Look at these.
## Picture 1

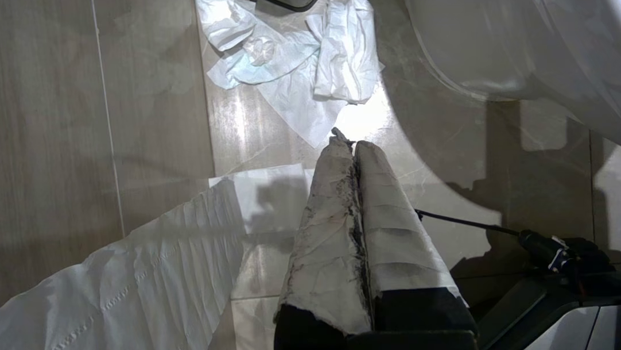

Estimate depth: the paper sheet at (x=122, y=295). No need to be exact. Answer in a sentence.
The distance between the lens and the paper sheet at (x=122, y=295) is 17cm.
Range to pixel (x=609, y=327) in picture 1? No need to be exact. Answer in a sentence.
In camera coordinates, pixel (x=609, y=327) in picture 1 has a depth of 35cm.
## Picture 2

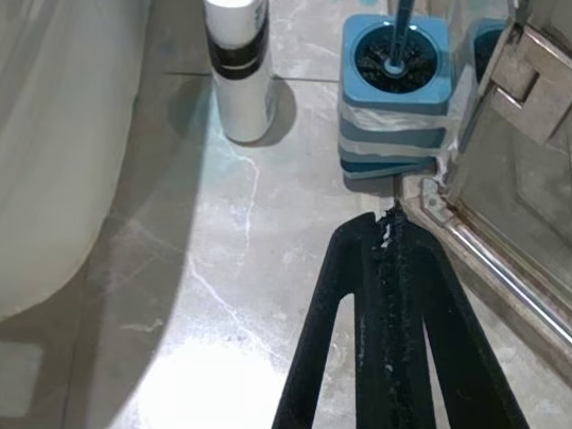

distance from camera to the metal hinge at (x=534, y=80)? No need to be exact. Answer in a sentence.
The depth at the metal hinge at (x=534, y=80) is 47cm.
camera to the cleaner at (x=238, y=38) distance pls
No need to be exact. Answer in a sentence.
In this image, the depth of the cleaner at (x=238, y=38) is roughly 63cm.
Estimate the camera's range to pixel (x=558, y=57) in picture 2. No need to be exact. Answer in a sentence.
The camera's distance to pixel (x=558, y=57) in picture 2 comes out to 44cm.
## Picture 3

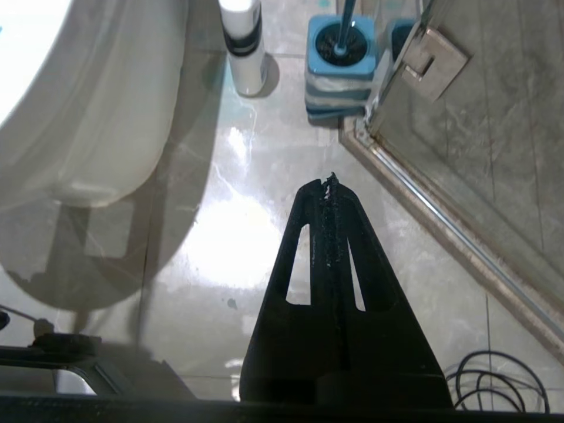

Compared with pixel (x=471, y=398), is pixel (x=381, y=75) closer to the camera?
Yes
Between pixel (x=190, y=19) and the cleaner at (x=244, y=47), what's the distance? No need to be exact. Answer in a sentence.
From pixel (x=190, y=19) to the cleaner at (x=244, y=47) it is 25cm.
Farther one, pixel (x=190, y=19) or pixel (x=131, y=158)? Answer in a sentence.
Of pixel (x=190, y=19) and pixel (x=131, y=158), the one with the larger depth is pixel (x=190, y=19).
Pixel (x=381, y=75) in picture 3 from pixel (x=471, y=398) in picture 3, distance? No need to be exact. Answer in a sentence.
Pixel (x=381, y=75) in picture 3 and pixel (x=471, y=398) in picture 3 are 54cm apart.
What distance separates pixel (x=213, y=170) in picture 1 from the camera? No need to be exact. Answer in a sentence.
The camera sees pixel (x=213, y=170) in picture 1 at a depth of 62cm.
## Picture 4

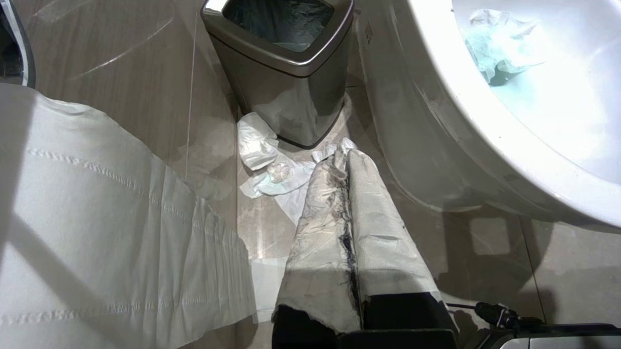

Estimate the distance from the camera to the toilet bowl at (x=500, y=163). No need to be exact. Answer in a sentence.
The camera sees the toilet bowl at (x=500, y=163) at a depth of 33cm.
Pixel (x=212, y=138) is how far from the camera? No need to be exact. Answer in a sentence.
The image puts pixel (x=212, y=138) at a depth of 65cm.
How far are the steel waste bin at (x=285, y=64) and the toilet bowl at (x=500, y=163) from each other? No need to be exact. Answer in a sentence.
The straight-line distance between the steel waste bin at (x=285, y=64) and the toilet bowl at (x=500, y=163) is 33cm.
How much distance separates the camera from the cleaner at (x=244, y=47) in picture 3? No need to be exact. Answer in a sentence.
The range from the camera to the cleaner at (x=244, y=47) in picture 3 is 57cm.
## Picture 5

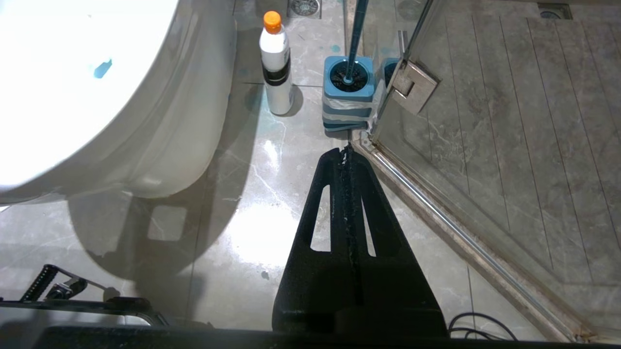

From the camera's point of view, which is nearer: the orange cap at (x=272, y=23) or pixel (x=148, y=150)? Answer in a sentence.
The orange cap at (x=272, y=23) and pixel (x=148, y=150) differ in depth, and the closer of them is pixel (x=148, y=150).
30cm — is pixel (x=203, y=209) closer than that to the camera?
No
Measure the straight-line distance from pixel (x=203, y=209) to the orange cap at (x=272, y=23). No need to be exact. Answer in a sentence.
The vector from pixel (x=203, y=209) to the orange cap at (x=272, y=23) has a length of 42cm.
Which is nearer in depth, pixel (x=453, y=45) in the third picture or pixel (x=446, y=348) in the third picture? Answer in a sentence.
Between pixel (x=446, y=348) in the third picture and pixel (x=453, y=45) in the third picture, the nearer to the camera turns out to be pixel (x=453, y=45) in the third picture.
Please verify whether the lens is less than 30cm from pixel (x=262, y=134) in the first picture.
No
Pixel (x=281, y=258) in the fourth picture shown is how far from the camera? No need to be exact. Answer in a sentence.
Pixel (x=281, y=258) in the fourth picture shown appears at a camera distance of 70cm.
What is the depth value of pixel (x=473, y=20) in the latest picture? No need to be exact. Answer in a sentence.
Pixel (x=473, y=20) in the latest picture has a depth from the camera of 33cm.
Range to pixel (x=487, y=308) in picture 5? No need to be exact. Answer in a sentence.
The image puts pixel (x=487, y=308) in picture 5 at a depth of 64cm.
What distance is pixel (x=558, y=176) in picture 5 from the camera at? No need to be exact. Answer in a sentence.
By my estimate, pixel (x=558, y=176) in picture 5 is 40cm from the camera.
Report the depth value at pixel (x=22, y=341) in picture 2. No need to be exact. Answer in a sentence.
Along the camera's viewing axis, pixel (x=22, y=341) in picture 2 is 70cm out.
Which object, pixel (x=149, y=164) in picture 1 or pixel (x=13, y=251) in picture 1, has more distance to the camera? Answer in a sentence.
Of pixel (x=149, y=164) in picture 1 and pixel (x=13, y=251) in picture 1, the one farther from the camera is pixel (x=149, y=164) in picture 1.
